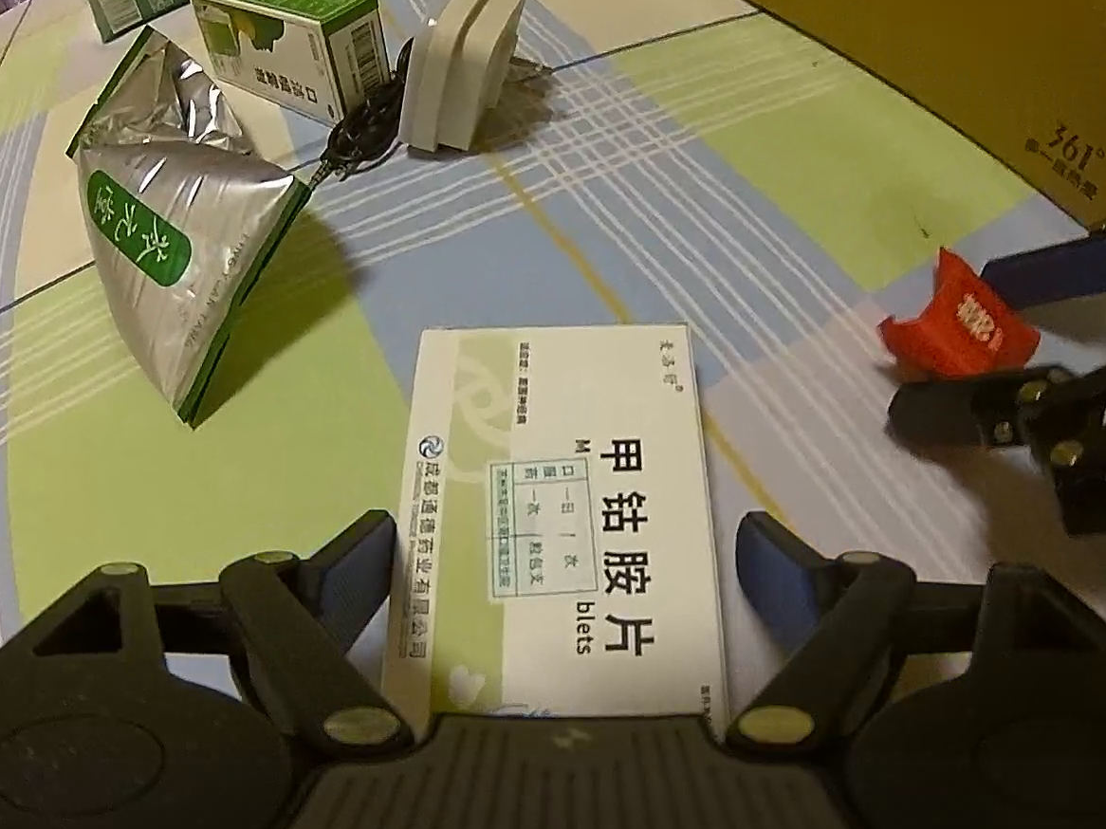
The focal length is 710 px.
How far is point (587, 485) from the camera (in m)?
0.146
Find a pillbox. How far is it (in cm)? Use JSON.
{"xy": [554, 534], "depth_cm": 14.0}
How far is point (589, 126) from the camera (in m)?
0.279
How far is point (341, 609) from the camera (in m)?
0.112
